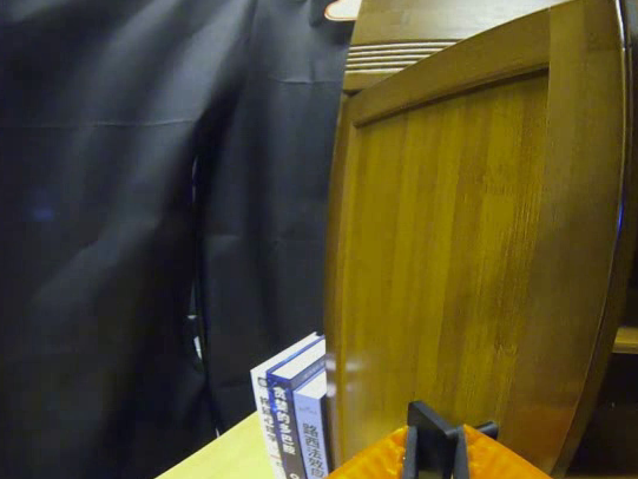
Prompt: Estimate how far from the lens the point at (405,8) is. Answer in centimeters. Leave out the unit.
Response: 15.9

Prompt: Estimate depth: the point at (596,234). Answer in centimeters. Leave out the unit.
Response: 7.5

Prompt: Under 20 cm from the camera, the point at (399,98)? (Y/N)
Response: Y

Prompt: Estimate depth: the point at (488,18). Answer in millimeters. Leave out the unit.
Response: 139

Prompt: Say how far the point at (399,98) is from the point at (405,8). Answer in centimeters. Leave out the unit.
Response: 6.7

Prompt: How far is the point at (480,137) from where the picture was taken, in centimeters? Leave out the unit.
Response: 11.4

